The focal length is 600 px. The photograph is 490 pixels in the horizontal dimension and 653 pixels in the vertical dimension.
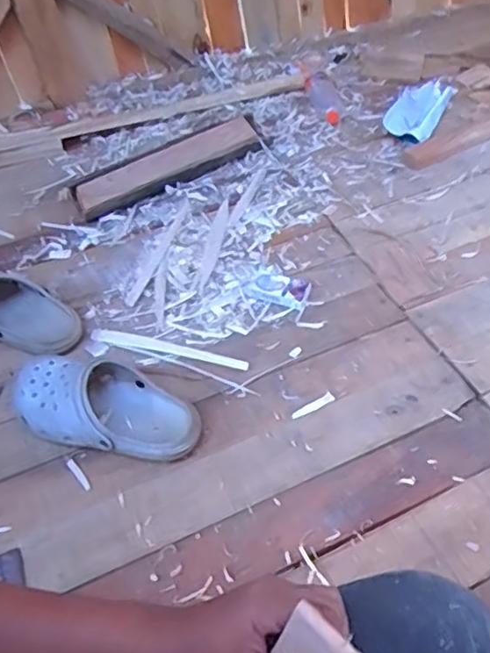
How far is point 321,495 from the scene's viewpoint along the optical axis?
754mm

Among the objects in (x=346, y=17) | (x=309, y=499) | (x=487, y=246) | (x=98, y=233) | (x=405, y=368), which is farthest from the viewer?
(x=346, y=17)

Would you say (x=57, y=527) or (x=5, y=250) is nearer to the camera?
(x=57, y=527)

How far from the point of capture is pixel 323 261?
3.414 feet

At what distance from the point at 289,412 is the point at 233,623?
0.47 meters

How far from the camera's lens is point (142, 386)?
0.85m

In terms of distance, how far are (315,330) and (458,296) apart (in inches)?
9.50

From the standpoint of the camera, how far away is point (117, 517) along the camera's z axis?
2.479 ft

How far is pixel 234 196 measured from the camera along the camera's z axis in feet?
3.84

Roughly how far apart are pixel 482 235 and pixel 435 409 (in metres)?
0.39

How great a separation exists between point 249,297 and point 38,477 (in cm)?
40.2

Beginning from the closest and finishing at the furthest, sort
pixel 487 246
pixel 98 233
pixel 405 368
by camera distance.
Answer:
1. pixel 405 368
2. pixel 487 246
3. pixel 98 233

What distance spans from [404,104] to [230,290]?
67.2 centimetres

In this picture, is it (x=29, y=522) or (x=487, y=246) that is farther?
(x=487, y=246)

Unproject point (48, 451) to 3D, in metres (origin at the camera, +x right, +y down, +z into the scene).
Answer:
(-0.259, 0.164, 0.827)

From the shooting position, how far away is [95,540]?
0.74m

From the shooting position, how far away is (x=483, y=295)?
0.95 meters

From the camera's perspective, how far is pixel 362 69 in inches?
58.09

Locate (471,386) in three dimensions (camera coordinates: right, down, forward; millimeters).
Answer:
(319, 84, 838)

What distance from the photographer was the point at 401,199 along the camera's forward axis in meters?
1.12

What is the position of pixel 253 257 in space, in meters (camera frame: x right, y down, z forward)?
(0.015, -0.122, 1.049)

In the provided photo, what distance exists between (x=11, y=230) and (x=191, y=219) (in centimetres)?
35.6
